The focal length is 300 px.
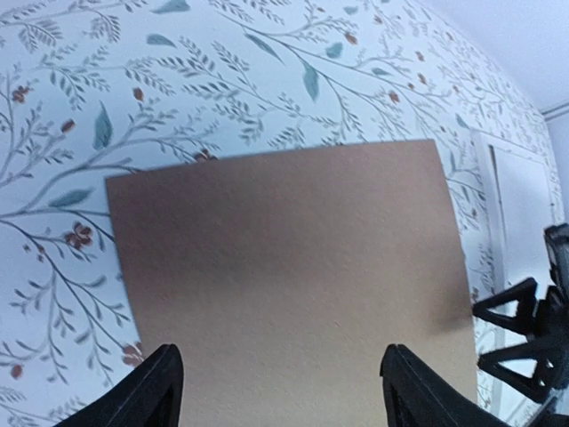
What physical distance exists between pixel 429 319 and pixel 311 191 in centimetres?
16.6

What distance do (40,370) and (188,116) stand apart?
18.3 cm

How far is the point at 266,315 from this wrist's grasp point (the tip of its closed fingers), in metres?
0.091

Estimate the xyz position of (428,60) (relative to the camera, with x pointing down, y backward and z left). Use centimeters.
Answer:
(-19.2, -32.8, -18.9)

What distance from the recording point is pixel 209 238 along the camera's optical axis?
0.582ft

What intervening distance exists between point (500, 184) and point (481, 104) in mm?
127

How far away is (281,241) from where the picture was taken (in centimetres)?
19.7

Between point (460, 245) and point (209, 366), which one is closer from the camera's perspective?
point (209, 366)

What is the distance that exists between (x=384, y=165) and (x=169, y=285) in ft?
0.638

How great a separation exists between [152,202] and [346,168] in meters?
0.144

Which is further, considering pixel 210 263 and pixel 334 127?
pixel 334 127

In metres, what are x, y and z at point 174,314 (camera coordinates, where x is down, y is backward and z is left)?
(0.061, -0.160, 0.062)

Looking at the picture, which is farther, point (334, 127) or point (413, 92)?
point (413, 92)

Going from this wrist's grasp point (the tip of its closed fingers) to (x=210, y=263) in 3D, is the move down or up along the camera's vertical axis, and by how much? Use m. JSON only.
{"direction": "up", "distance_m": 0.019}

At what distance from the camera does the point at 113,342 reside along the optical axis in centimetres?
14.2

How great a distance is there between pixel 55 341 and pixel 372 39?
0.377 m

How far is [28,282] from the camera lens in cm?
12.6

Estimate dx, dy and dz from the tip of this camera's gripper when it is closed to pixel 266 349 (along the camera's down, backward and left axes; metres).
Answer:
(0.037, -0.085, 0.010)

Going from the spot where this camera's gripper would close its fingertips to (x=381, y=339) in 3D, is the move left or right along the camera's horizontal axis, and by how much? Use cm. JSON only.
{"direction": "right", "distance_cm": 8.0}

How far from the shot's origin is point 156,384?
0.072m

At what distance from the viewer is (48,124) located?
5.67 inches

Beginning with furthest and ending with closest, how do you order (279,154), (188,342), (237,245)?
1. (279,154)
2. (237,245)
3. (188,342)

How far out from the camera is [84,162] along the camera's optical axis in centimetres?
15.2

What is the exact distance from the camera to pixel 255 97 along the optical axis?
20.8 cm

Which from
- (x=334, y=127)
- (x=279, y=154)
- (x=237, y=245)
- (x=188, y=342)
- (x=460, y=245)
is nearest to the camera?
(x=188, y=342)

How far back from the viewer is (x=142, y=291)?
155mm

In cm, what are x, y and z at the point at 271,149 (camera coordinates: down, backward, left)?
(-4.1, -20.6, 0.7)
